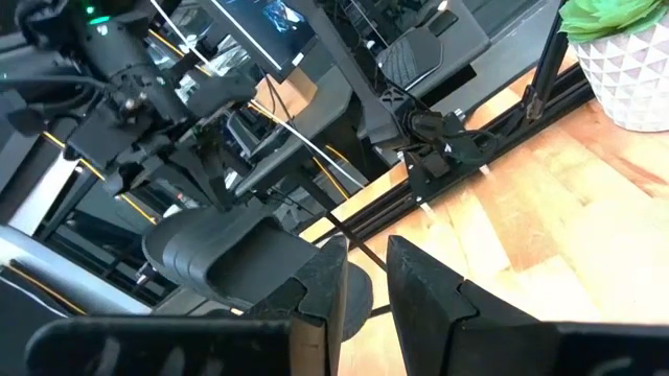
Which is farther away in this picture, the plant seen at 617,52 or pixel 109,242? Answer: Farther: pixel 109,242
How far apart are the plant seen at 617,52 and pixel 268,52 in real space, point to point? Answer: Somewhere around 60.3 centimeters.
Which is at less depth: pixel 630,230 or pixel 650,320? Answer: Pretty sure it's pixel 650,320.
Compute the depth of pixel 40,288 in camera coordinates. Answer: About 359.5 centimeters from the camera.
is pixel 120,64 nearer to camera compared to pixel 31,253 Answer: Yep.
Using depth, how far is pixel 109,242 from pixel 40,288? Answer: It comes to 79.8 centimeters.
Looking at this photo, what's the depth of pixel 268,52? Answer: Roughly 72.4 centimeters from the viewpoint.
